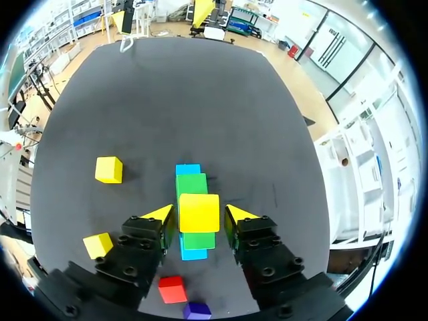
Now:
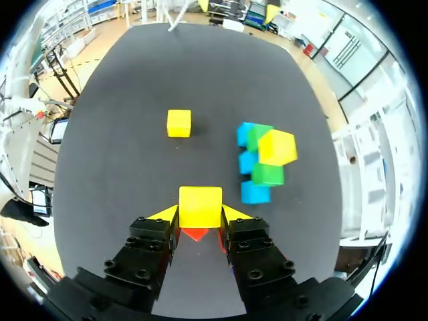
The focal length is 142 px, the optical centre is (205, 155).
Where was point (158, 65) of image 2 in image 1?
[104, 97]
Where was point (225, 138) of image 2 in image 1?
[158, 182]
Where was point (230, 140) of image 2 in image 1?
[164, 184]
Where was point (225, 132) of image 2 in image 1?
[159, 175]
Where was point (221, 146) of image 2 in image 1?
[153, 192]
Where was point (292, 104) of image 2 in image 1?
[259, 122]
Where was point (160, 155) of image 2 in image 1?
[98, 202]
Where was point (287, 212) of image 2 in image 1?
hidden
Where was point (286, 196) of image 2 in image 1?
hidden
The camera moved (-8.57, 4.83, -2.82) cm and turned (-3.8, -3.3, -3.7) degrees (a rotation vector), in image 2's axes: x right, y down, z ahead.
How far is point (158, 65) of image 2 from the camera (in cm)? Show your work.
Match in image 1: (104, 97)
Lens distortion: too large to triangulate
Estimated depth ≈ 24.9 cm
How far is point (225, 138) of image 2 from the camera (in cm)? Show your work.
Match in image 1: (158, 182)
Lens distortion: small
Corrected for the turn = (158, 182) rotated by (3.8, 3.3, 3.7) degrees = (166, 169)
Shift in x = 166 − 225 = -59 px
Pixels from centre = 166 − 205 = -39 px
Depth = (focal length × move right − pixels from centre × move ahead) ÷ shift = (142 × (-8.57) − (-39) × (-2.82)) ÷ (-59) = (-1216.94 − 109.98) ÷ (-59) = -1326.92 ÷ (-59) = 22.5 cm
